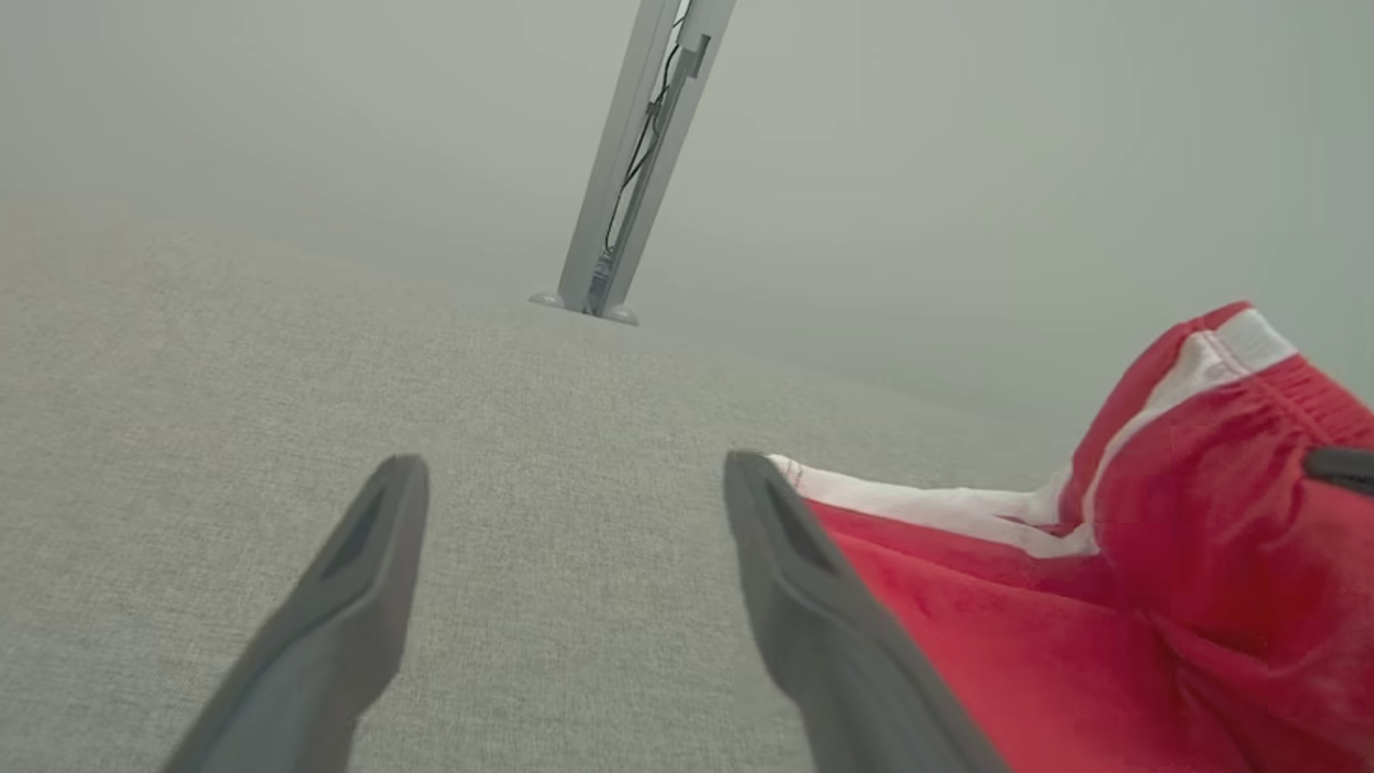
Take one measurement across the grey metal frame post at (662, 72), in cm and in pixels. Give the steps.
Real span: about 7.0 cm
Endpoints: (625, 60), (704, 86)
Span in the image = sqrt((704 - 625)^2 + (86 - 60)^2) = 83 px
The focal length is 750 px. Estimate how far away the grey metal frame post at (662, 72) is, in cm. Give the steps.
Depth = focal length * real span / span in the image = 750 * 7.0 / 83 = 63.3 cm
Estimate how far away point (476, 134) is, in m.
0.638
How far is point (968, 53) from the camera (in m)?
0.611
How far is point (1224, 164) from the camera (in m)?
0.656
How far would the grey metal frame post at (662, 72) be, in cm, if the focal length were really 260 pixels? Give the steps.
Depth = focal length * real span / span in the image = 260 * 7.0 / 83 = 21.9 cm
